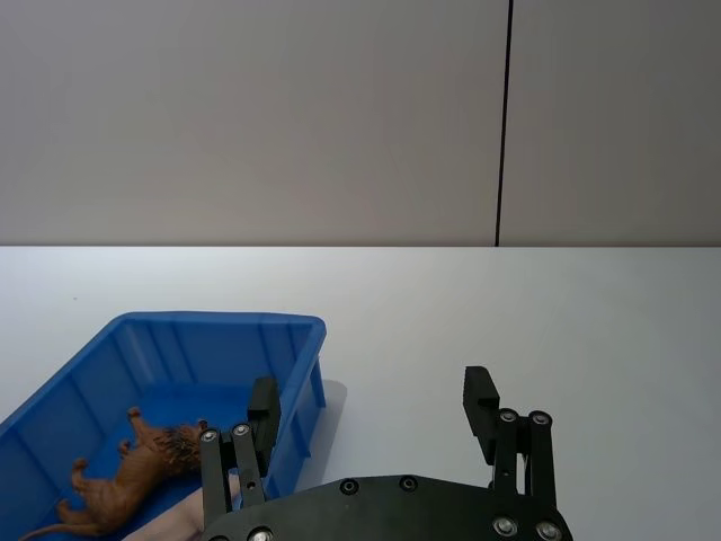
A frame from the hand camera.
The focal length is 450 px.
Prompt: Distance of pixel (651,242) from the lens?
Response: 512 mm.

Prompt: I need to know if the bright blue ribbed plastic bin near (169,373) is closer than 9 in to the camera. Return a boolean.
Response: False

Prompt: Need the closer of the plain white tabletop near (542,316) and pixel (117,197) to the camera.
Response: The plain white tabletop near (542,316).

